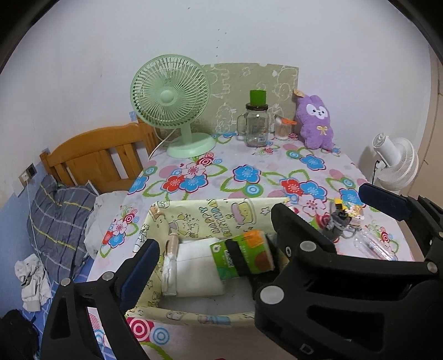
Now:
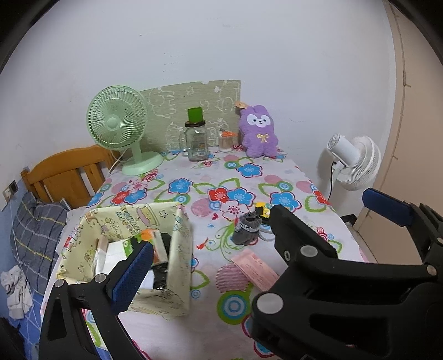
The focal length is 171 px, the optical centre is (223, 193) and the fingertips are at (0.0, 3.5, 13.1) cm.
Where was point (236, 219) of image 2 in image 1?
[316, 215]
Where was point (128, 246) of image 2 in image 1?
[221, 251]
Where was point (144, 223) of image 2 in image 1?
[236, 221]
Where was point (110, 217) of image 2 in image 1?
[187, 213]
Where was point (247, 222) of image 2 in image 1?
[341, 220]
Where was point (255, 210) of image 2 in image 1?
[337, 207]
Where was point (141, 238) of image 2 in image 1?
[246, 242]
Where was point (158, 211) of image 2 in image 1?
[261, 207]
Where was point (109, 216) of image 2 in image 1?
[186, 212]
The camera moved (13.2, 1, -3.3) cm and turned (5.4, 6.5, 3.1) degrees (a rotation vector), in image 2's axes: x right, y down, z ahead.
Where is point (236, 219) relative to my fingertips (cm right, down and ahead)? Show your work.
Same point in image 1: (316, 215)
Lens distortion: too large to triangulate
Depth ≈ 36.4 cm
Right of the camera = (x - centre x) × depth / focal length = (236 - 223) × 36.4 / 171 = 2.8 cm
Down from the camera = (y - centre y) × depth / focal length = (219 - 193) × 36.4 / 171 = 5.5 cm
Offset = (right, down, depth) - fingertips = (2.8, 5.5, 36.4) - (0.0, 3.5, 13.1) = (2.8, 2.0, 23.3) cm
Would the fingertips close on that exact spot? no
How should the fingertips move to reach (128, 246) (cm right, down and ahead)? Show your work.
Same point in image 1: (221, 251)
Lens distortion: too large to triangulate
Depth ≈ 23.6 cm
Right of the camera ≈ -15.4 cm
Down from the camera ≈ 8.6 cm
Offset = (right, down, depth) - fingertips = (-15.4, 8.6, 23.6) - (0.0, 3.5, 13.1) = (-15.4, 5.1, 10.5) cm
Would the fingertips close on that exact spot? no
